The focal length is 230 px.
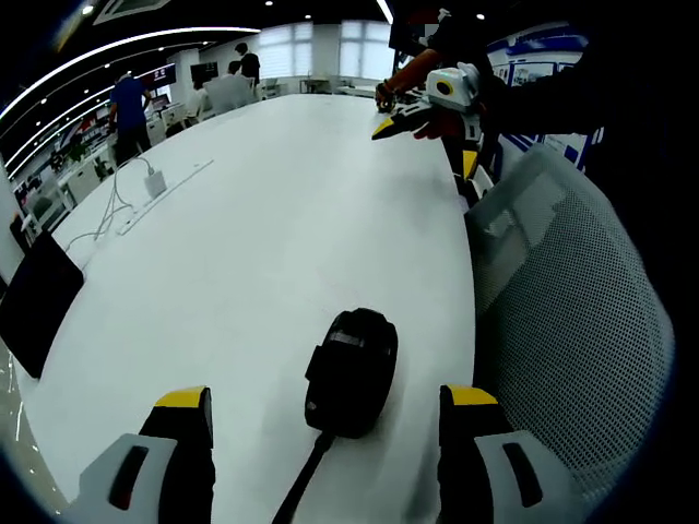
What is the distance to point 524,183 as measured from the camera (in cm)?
26.4

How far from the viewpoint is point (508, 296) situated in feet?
0.74

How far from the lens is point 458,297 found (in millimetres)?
244

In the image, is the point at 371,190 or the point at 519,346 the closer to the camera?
the point at 519,346

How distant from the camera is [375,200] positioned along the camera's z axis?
359mm

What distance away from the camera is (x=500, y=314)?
8.85 inches

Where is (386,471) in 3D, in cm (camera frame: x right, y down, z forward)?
(3.9, 15.5, 13.2)

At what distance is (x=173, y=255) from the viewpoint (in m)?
0.26

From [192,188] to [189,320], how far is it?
31.8 centimetres

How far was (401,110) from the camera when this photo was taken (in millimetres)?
316

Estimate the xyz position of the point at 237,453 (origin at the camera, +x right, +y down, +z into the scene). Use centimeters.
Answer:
(-8.1, 14.4, 13.4)

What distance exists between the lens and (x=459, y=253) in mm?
292

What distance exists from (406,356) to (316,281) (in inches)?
4.80

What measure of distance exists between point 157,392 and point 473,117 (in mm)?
521

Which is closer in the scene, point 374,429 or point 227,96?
point 374,429

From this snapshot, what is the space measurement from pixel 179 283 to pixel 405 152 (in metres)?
0.59
